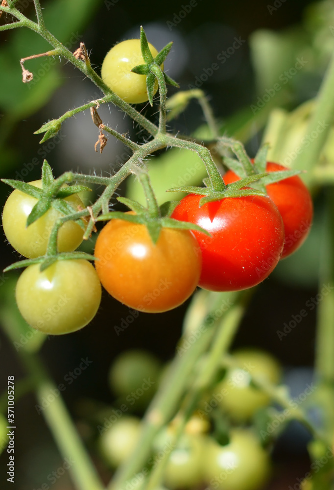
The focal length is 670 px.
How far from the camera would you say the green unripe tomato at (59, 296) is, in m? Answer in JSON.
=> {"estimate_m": 0.167}
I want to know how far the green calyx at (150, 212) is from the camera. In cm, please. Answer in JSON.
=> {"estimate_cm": 16.5}
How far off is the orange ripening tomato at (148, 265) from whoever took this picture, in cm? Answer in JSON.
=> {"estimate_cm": 16.3}
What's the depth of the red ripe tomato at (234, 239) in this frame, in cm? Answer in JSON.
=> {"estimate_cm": 17.5}
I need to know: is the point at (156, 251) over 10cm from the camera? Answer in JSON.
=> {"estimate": true}
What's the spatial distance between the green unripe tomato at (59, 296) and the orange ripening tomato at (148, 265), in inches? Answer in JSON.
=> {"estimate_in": 0.9}
